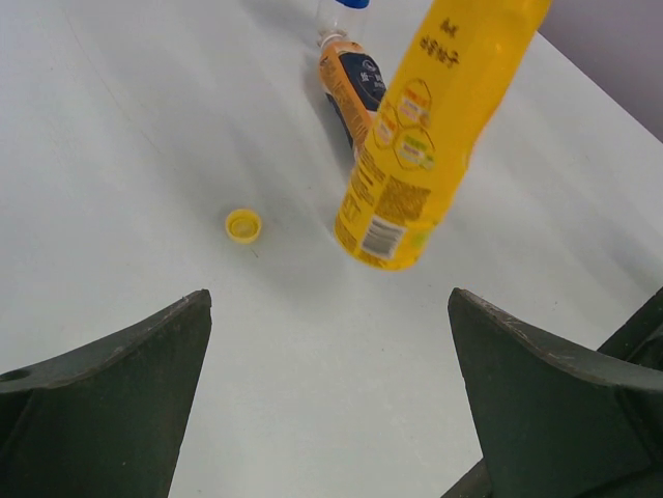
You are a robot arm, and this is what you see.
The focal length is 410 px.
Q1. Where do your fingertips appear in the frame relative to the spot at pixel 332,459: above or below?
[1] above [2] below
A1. [1] above

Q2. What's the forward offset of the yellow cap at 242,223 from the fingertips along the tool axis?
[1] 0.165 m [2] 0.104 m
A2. [1] 0.165 m

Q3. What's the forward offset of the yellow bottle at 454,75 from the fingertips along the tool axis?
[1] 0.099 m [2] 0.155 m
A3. [1] 0.099 m

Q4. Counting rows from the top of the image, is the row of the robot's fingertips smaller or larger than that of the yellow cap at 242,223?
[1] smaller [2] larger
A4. [2] larger

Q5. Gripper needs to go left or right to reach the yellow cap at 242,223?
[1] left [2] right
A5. [1] left

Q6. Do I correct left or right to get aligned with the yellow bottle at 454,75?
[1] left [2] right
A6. [2] right

